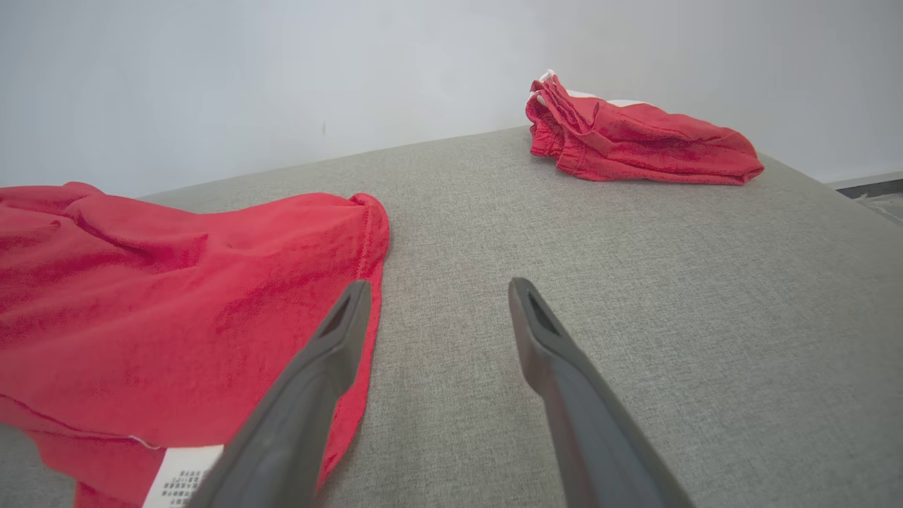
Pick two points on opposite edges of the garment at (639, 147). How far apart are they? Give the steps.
Real size ~ 19.8 cm
Endpoints: (526, 111), (745, 182)
Size in the image = sqrt((745 - 526)**2 + (182 - 111)**2) = 230 px
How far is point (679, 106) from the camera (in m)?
0.60
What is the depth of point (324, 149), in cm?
58.3
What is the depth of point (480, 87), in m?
0.55
